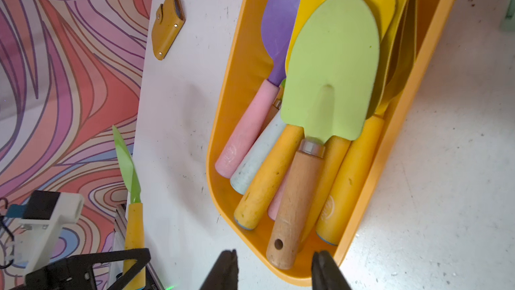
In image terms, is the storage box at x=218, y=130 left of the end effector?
yes
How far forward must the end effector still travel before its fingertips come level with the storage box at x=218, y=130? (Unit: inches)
Roughly 6.2 in ahead of the tips.
